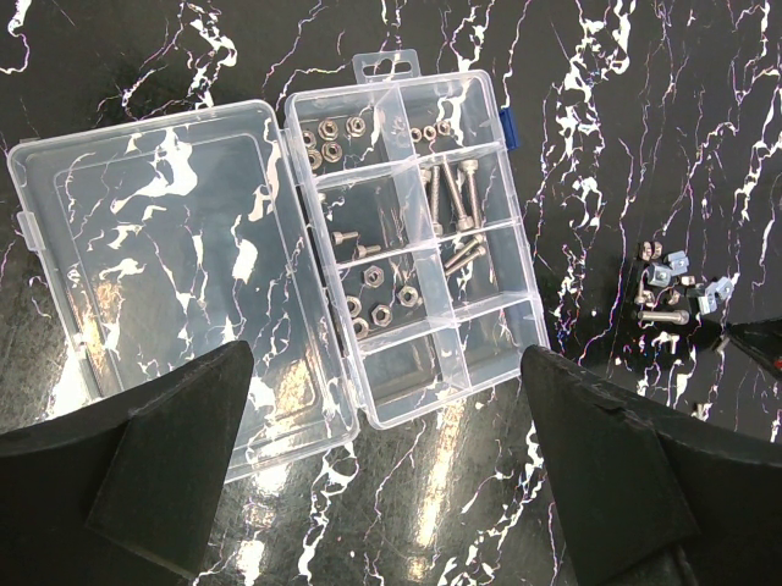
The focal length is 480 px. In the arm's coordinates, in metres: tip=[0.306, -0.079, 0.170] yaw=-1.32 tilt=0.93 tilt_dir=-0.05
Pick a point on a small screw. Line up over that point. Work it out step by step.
Small screw: pixel (340, 237)
Going straight down, the gripper lands at: (294, 330)
Error right in the picture ≈ 0.028 m
Error up in the picture ≈ 0.059 m
Picture right, in the arm's axes = (cos(yaw), sin(yaw)) = (cos(-1.32), sin(-1.32)) = (0.248, -0.969)
Picture up, in the arm's axes = (-sin(yaw), cos(yaw)) = (0.969, 0.248)
Move = error right × picture right + error up × picture up = 0.028 × (0.248, -0.969) + 0.059 × (0.969, 0.248) = (0.064, -0.013) m
New position = tip + move = (0.306, -0.079) + (0.064, -0.013) = (0.370, -0.092) m
Distance to move = √(0.064² + (-0.013)²) = 0.065 m
Lined up before moving (within 0.02 m)? 0.065 ≥ 0.02, so no
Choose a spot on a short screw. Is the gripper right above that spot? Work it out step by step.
Short screw: pixel (479, 253)
Going straight down, the gripper lands at: (294, 330)
Error right in the picture ≈ 0.131 m
Error up in the picture ≈ 0.054 m
Picture right, in the arm's axes = (cos(yaw), sin(yaw)) = (cos(-1.32), sin(-1.32)) = (0.248, -0.969)
Picture up, in the arm's axes = (-sin(yaw), cos(yaw)) = (0.969, 0.248)
Move = error right × picture right + error up × picture up = 0.131 × (0.248, -0.969) + 0.054 × (0.969, 0.248) = (0.085, -0.114) m
New position = tip + move = (0.306, -0.079) + (0.085, -0.114) = (0.391, -0.193) m
Distance to move = √(0.085² + (-0.114)²) = 0.142 m
Lined up (within 0.02 m)? 0.142 ≥ 0.02, so no
